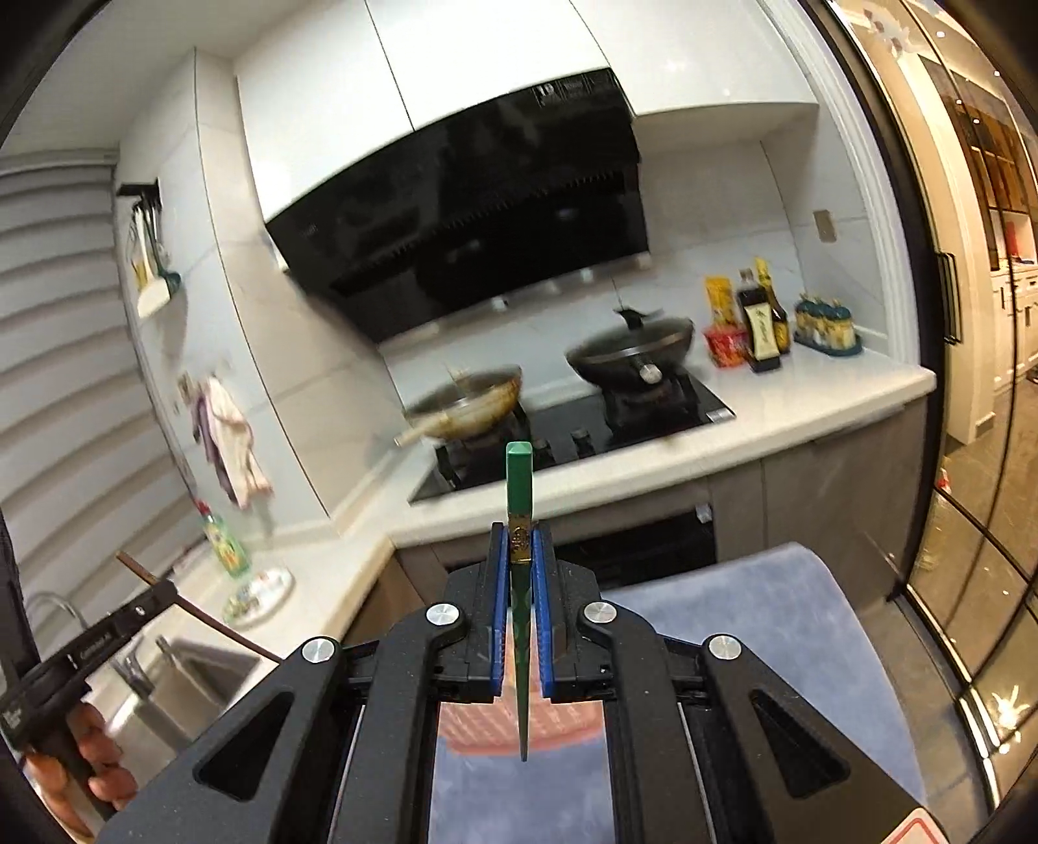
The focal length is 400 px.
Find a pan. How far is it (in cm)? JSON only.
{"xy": [473, 402], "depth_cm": 88.7}
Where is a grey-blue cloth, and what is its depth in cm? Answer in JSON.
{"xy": [780, 599], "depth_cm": 39.1}
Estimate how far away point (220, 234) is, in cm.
63.5
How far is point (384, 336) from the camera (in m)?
1.187
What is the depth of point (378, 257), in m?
0.873
